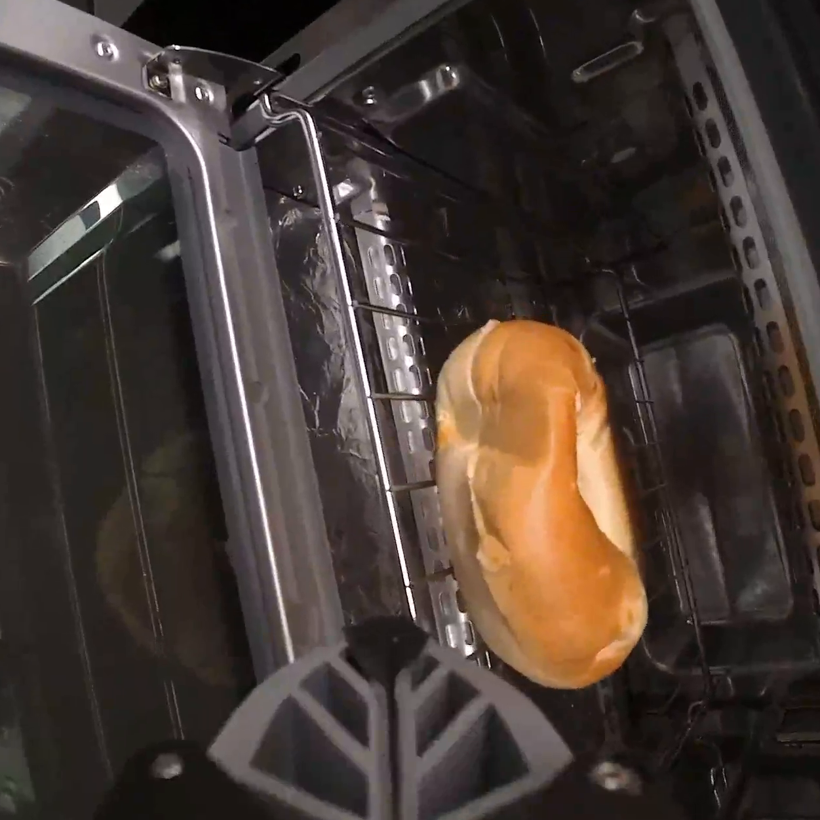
For the bagel versus the rack, closer to the camera is the bagel.
Taking its longest dimension, the bagel measures about 0.107m.
